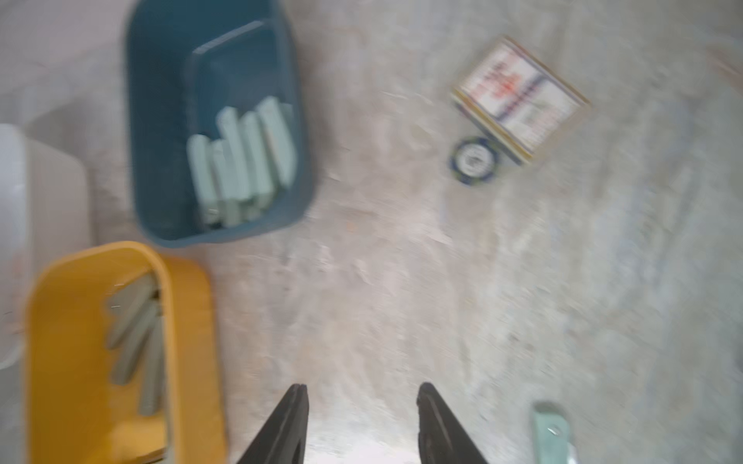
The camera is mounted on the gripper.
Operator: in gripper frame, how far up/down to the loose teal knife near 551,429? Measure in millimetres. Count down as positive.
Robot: 123
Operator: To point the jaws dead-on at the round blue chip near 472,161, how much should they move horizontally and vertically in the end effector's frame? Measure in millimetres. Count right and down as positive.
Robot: 98, -45
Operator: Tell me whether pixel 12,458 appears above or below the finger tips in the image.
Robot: Below
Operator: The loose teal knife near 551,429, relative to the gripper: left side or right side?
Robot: right
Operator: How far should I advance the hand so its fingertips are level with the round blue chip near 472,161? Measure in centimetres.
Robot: 17.8
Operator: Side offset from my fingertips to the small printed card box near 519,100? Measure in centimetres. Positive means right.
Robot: 13.0
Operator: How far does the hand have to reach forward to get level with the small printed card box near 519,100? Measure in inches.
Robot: 7.2
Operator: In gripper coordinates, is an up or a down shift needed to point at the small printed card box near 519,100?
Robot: up
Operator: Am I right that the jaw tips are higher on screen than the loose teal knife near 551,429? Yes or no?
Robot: Yes
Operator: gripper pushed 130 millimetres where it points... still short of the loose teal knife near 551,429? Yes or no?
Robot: No
